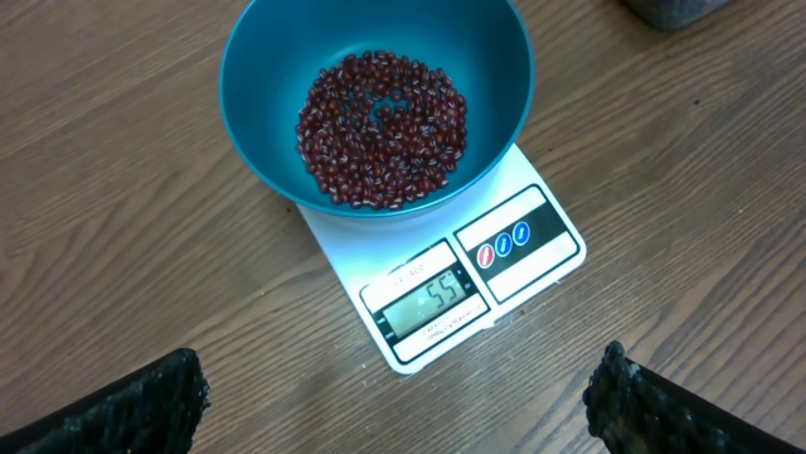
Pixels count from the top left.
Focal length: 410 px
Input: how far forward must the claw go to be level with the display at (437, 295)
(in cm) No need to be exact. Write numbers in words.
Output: fifteen centimetres
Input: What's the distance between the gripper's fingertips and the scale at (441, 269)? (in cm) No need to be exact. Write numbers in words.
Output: seventeen centimetres
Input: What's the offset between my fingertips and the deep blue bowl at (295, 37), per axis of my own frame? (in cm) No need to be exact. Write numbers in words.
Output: left: seven centimetres, up: seven centimetres and forward: twenty-two centimetres
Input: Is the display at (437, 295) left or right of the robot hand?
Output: right
